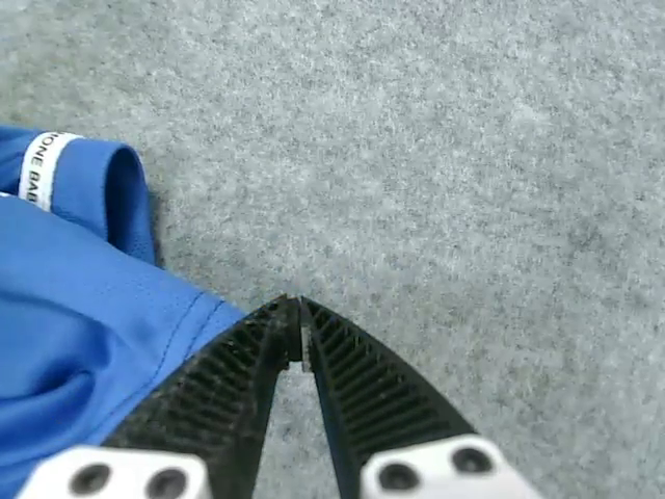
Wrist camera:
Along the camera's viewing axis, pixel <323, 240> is 17.5 centimeters out.
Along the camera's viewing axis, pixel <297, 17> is 18.6 centimeters out.
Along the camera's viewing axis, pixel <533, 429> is 17.7 centimeters out.
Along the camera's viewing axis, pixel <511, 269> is 18.5 centimeters out.
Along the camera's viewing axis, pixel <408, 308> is 17.6 centimeters out.
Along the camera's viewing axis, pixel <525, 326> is 18.2 centimeters out.
